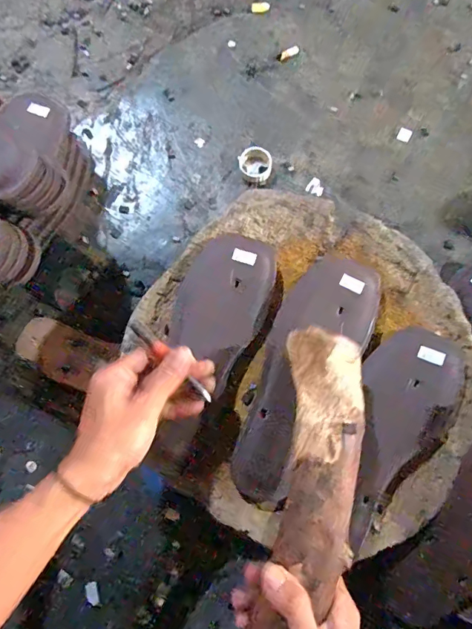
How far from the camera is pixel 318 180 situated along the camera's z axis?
1.905ft

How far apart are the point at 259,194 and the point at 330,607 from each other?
39.0cm

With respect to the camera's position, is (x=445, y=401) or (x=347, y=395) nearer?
(x=347, y=395)

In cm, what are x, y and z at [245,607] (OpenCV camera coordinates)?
(0.7, 22.8, 34.4)

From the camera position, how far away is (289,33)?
63.8cm

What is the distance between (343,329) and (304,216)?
0.133 meters

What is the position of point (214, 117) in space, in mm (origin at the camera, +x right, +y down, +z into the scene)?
(-29, -267, 606)

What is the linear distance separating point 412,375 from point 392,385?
0.022 meters

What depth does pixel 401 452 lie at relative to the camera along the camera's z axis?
42.1cm

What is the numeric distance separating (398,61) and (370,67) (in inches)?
1.51

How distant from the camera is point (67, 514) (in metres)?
0.316

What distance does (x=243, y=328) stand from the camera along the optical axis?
458 millimetres

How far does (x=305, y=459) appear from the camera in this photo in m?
0.356

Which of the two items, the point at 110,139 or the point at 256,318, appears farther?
the point at 110,139

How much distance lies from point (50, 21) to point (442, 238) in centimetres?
62.3

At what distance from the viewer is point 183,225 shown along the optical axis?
0.574 m

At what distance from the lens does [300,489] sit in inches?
13.79

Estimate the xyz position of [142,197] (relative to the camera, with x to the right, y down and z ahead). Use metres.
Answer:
(-0.121, -0.152, 0.581)

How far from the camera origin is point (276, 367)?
44.8cm

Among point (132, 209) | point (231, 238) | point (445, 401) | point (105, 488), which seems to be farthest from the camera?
point (132, 209)

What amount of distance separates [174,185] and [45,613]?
50.3cm

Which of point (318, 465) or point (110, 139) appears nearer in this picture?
point (318, 465)

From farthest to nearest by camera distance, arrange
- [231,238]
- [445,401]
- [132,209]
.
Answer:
[132,209], [231,238], [445,401]
